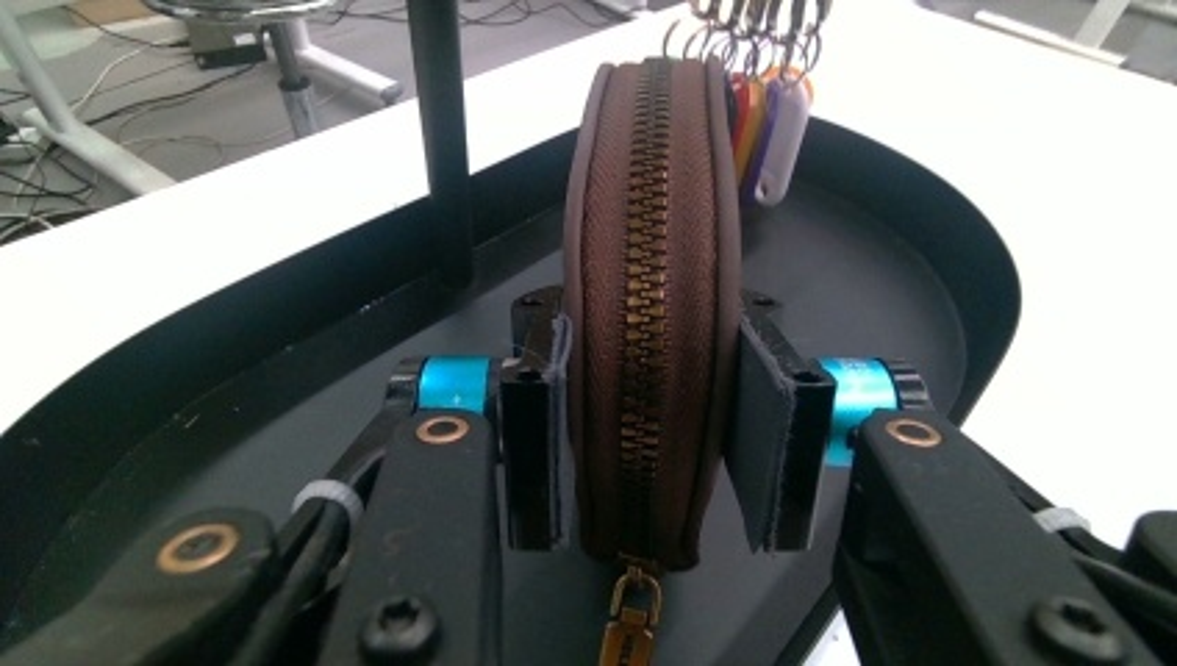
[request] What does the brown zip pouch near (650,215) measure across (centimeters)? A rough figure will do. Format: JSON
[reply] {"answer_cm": 3}
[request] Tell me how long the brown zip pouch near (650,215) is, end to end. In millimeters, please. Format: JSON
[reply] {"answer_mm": 90}
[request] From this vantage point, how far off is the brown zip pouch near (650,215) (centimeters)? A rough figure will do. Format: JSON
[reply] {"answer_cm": 9}
